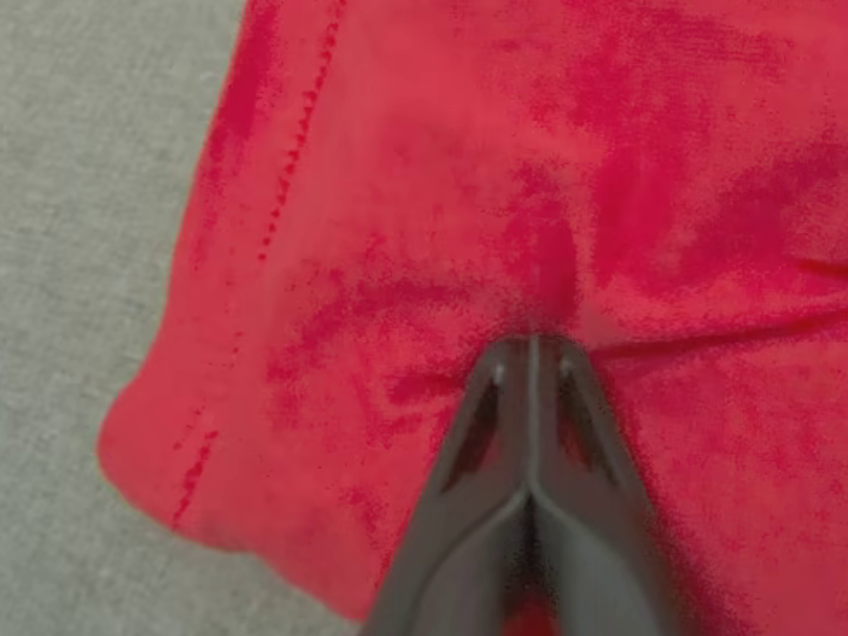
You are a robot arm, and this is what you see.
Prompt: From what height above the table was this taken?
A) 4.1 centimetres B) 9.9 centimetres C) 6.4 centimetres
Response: B) 9.9 centimetres

